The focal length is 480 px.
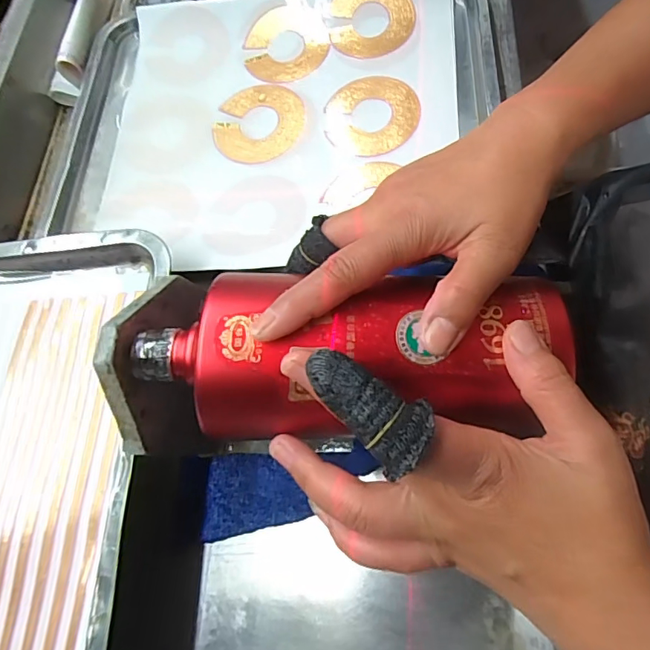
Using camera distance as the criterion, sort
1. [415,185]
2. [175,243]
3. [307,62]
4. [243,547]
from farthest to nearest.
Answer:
[307,62], [175,243], [243,547], [415,185]

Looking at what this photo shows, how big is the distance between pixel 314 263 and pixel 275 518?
17.3 centimetres

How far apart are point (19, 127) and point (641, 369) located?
1.989ft

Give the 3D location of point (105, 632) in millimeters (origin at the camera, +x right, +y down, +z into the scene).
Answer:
(-104, 148, 285)

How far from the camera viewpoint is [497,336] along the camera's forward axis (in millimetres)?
217

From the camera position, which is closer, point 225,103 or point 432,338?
point 432,338

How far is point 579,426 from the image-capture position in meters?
0.191

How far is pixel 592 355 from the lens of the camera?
0.251 m

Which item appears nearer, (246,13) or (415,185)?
(415,185)

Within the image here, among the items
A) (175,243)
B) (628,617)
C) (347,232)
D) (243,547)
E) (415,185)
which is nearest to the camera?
(628,617)

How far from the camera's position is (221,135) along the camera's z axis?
432mm

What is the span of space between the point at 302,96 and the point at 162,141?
13.5cm

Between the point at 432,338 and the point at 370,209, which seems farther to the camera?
the point at 370,209

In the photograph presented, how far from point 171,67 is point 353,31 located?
0.605 feet

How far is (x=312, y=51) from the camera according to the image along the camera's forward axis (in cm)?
43.2

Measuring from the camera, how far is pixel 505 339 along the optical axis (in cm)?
20.9

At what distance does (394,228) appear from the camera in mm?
221

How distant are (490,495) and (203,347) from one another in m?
0.142

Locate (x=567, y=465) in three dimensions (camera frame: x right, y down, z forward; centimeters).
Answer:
(9.8, 5.5, 19.0)

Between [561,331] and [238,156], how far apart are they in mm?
312

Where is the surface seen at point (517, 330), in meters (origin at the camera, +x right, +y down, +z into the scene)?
(0.087, 0.002, 0.208)

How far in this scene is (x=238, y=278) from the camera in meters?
0.255

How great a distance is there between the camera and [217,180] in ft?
1.366
